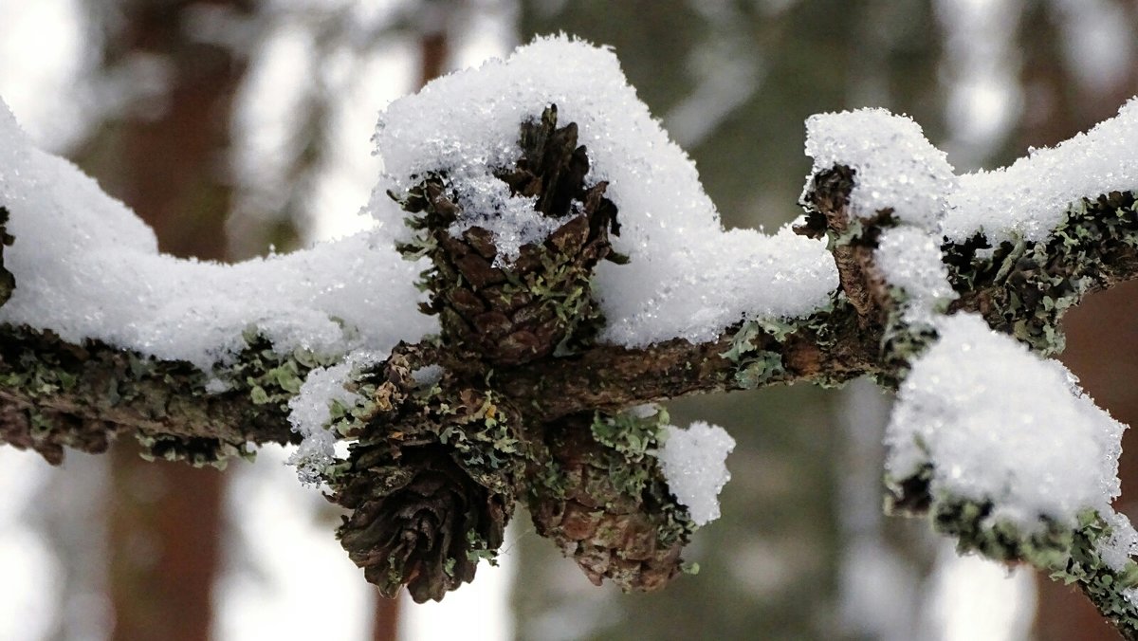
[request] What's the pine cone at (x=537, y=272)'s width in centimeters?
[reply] 2.5
